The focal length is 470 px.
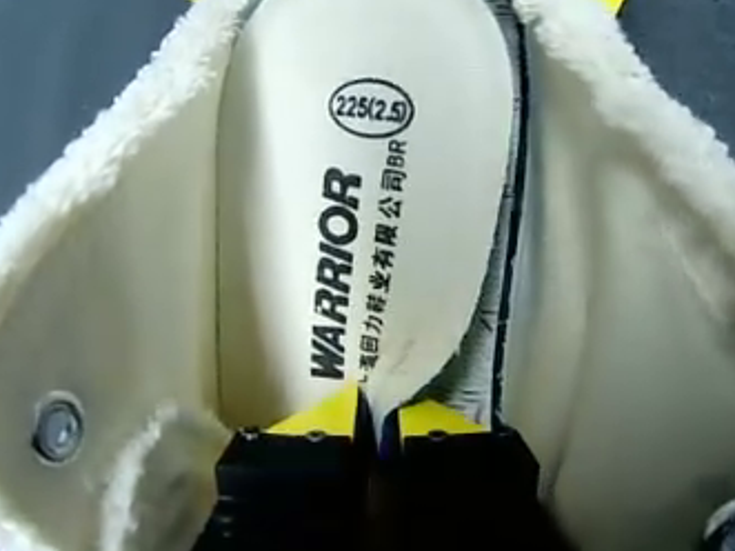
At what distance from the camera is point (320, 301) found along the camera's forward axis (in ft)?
0.308

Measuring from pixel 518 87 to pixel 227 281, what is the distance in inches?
2.73

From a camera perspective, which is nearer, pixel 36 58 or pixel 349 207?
pixel 349 207

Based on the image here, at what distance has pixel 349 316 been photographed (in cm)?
9.4

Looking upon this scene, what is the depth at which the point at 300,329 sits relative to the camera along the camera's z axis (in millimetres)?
96

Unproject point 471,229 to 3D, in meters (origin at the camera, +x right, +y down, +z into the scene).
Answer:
(0.019, -0.008, 0.085)

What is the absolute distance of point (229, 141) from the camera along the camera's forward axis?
0.288ft

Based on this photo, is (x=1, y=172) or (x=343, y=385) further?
(x=1, y=172)

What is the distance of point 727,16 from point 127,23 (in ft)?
0.680

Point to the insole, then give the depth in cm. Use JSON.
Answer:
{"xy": [365, 141], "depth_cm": 8.5}

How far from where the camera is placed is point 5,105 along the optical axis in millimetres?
183

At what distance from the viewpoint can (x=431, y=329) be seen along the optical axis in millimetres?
91

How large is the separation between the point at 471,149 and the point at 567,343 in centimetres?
3.9

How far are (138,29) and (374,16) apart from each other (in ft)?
0.391

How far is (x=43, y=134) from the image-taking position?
0.552 ft

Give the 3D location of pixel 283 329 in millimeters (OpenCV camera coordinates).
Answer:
(-18, 12, 97)

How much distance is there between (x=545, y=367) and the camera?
0.082 m
